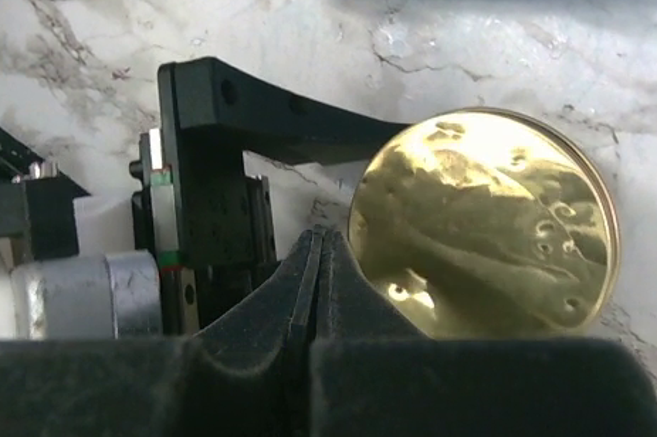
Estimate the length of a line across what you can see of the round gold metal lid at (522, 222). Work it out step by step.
Physical size ~ 8.2 cm
Edge pixels: (349, 226), (616, 221)
Size in pixels = sqrt((616 - 349)**2 + (226 - 221)**2) = 267 px
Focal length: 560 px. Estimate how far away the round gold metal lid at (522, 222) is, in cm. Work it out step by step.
Distance from the camera = focal length * physical size / size in pixels = 560 * 8.2 / 267 = 17.2 cm
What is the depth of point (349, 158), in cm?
22.9
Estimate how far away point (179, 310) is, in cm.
15.5
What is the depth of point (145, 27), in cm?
31.0
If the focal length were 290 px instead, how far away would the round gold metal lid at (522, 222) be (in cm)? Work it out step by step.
Distance from the camera = focal length * physical size / size in pixels = 290 * 8.2 / 267 = 8.9 cm
